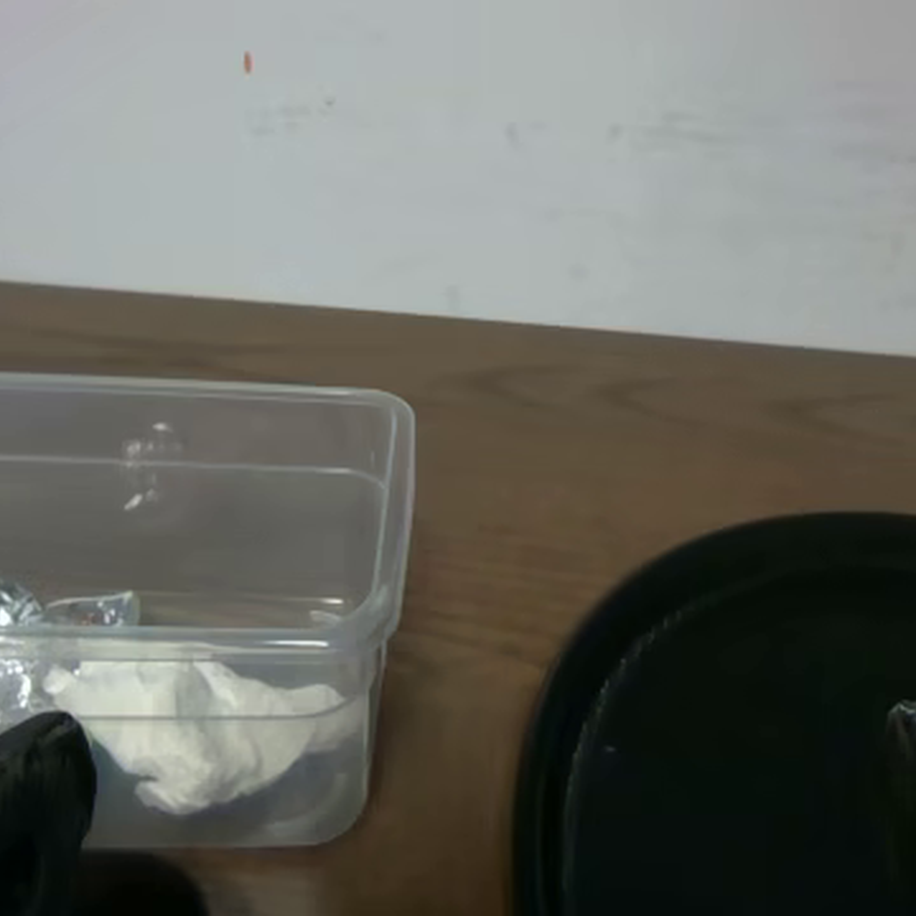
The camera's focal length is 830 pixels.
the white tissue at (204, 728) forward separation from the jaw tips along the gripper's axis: 11.3 cm.
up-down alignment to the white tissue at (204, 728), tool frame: 10.7 cm down.
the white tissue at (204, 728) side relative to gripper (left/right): Left.
